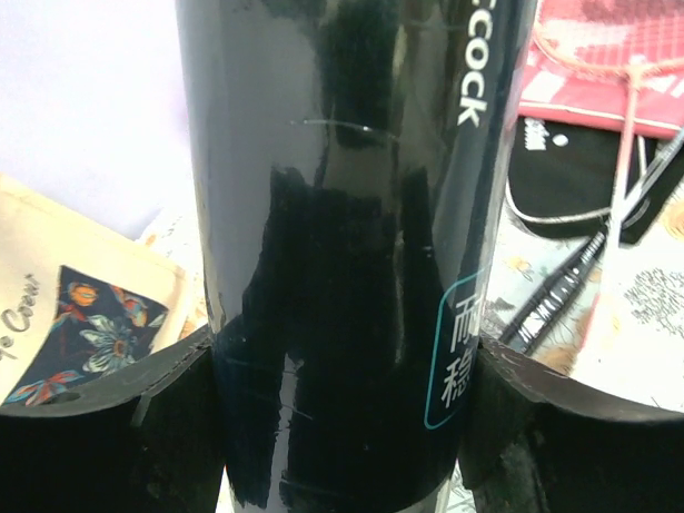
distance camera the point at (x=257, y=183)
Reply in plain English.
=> Seen from the camera, the point at (x=257, y=183) lies at a depth of 69 mm.
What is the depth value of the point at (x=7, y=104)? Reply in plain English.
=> Measured from the camera, the point at (x=7, y=104) is 522 mm away.
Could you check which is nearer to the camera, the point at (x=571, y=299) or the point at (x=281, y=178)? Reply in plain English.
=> From the camera's viewpoint, the closer of the point at (x=571, y=299) and the point at (x=281, y=178) is the point at (x=281, y=178).
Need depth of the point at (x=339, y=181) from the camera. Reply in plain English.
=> The point at (x=339, y=181) sits 66 mm from the camera.
